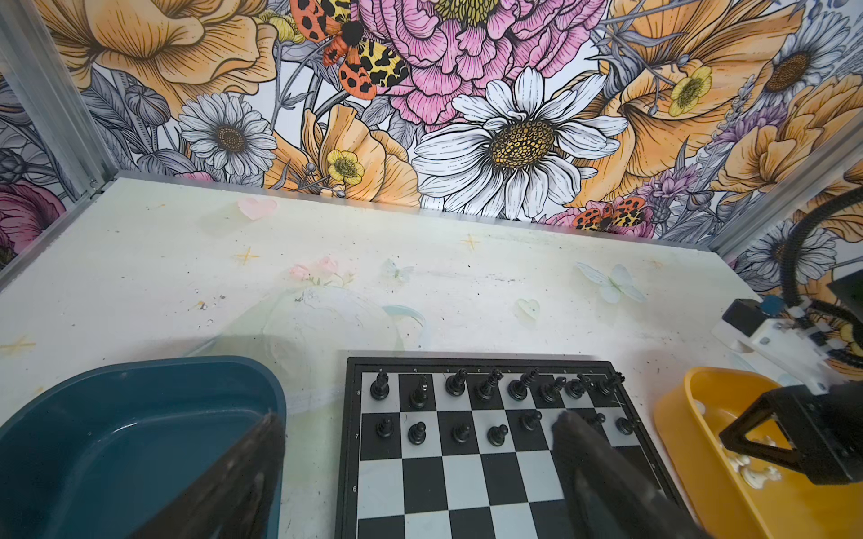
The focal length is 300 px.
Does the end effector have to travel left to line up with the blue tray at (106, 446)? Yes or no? yes
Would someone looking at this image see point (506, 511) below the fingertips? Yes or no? Yes.
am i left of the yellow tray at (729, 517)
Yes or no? yes
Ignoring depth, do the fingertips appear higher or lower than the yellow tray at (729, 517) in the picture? Higher.
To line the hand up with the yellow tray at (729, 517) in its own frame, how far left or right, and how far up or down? Right 26.4 centimetres; down 21.1 centimetres.
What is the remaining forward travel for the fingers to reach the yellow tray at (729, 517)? Roughly 7.4 centimetres.
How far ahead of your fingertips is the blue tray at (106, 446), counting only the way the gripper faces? Approximately 9.1 centimetres.
